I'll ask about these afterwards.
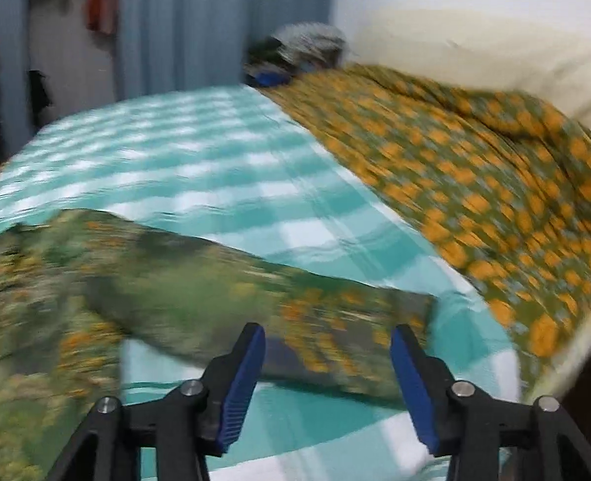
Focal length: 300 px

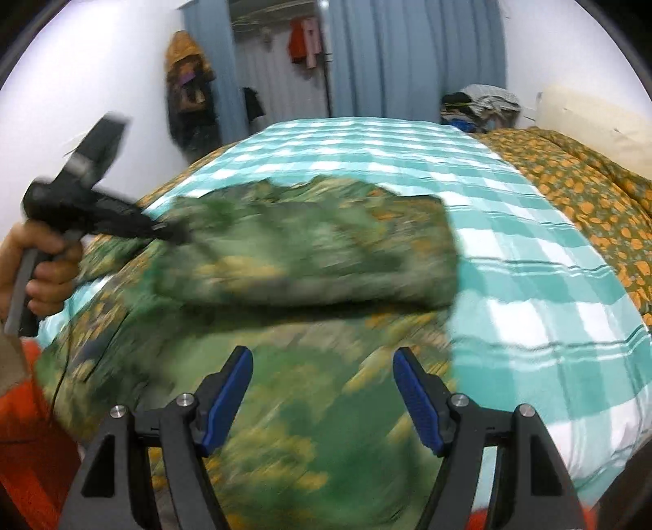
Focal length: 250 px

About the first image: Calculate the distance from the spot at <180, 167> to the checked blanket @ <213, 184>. 15 centimeters
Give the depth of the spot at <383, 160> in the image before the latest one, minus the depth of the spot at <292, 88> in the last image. -233 centimeters
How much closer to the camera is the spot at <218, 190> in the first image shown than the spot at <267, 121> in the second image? 282 centimeters
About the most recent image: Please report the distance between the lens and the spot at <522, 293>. 25 centimeters
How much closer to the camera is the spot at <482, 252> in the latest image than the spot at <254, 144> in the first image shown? 51 centimeters
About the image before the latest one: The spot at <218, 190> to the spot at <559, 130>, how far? 77 centimeters
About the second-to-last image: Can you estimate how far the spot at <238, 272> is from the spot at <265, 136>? 63 centimeters
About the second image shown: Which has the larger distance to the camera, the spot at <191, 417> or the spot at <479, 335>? The spot at <479, 335>
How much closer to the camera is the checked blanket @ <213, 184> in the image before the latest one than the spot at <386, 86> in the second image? 107 centimeters
